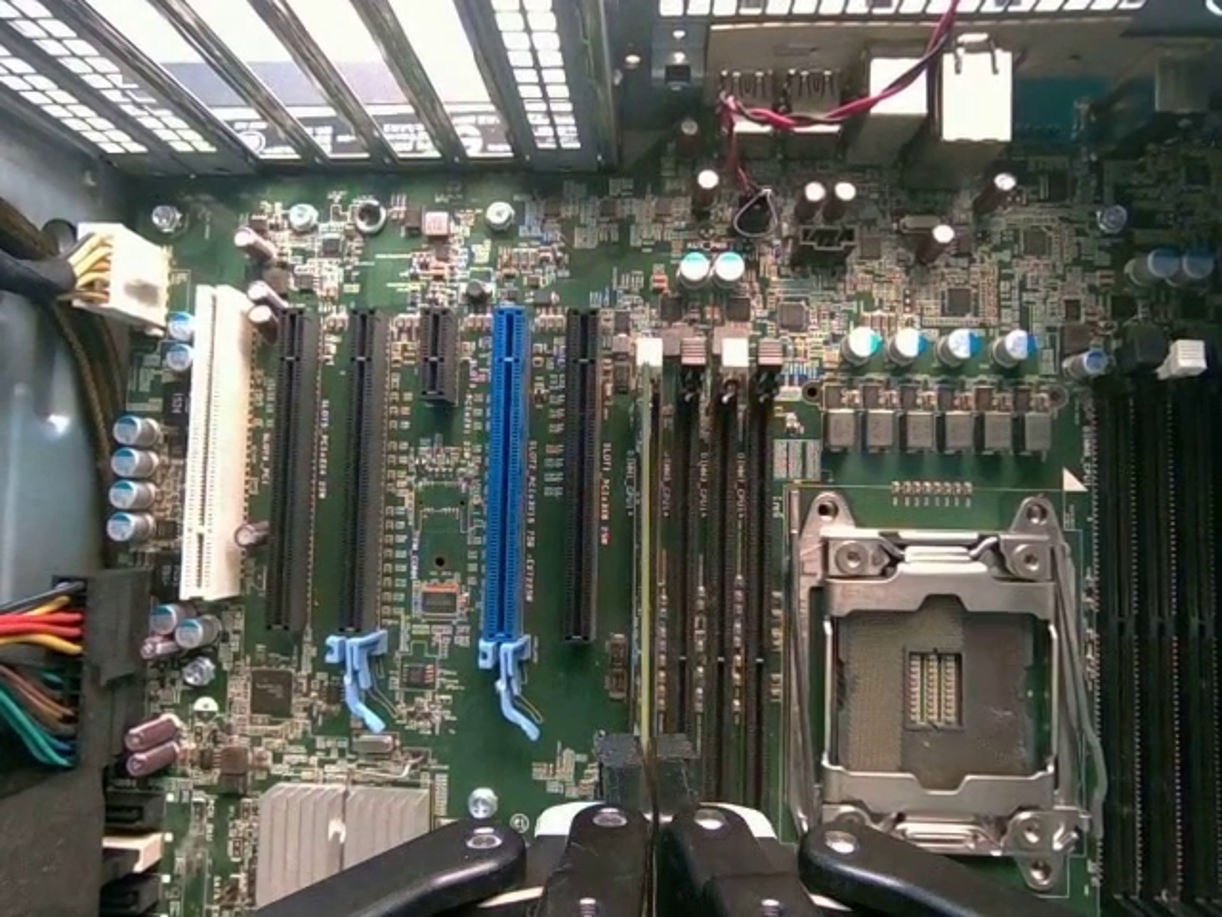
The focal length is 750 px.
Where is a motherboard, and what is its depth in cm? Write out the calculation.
Position in the image: (524, 469)
Edge pixels: (111, 533), (1095, 529)
Size in pixels = √((1095 − 111)² + (533 − 529)²) = 984 px
True size ≈ 27.0 cm
Depth = focal length × true size / size in pixels = 750 × 27.0 / 984 = 20.6 cm
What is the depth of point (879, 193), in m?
0.21
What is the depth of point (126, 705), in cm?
20.5
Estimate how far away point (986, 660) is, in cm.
19.8
